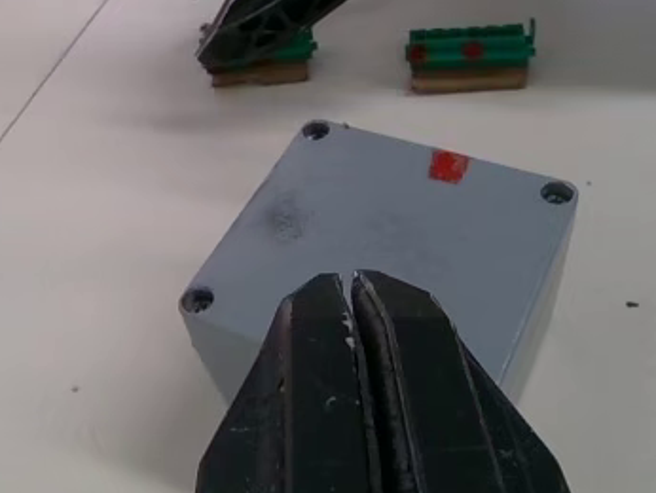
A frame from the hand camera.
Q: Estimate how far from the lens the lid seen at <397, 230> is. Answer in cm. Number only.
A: 17.9
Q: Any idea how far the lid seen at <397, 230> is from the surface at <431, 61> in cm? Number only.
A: 12.7
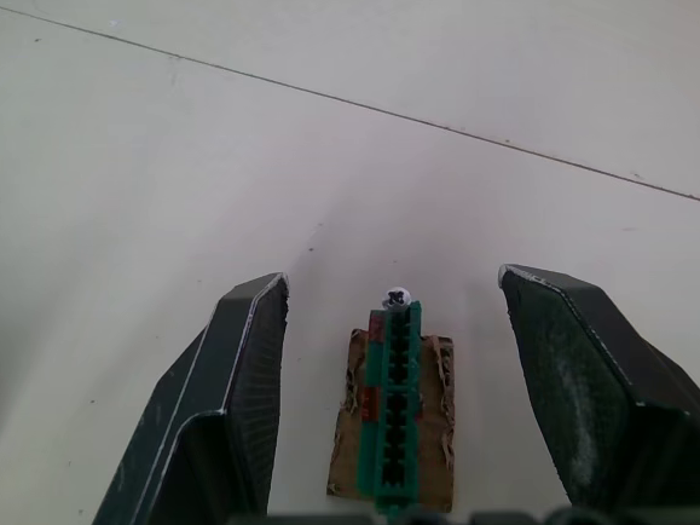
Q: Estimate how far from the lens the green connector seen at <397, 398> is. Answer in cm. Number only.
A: 9.2
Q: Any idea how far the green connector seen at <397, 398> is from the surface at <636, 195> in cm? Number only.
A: 9.1
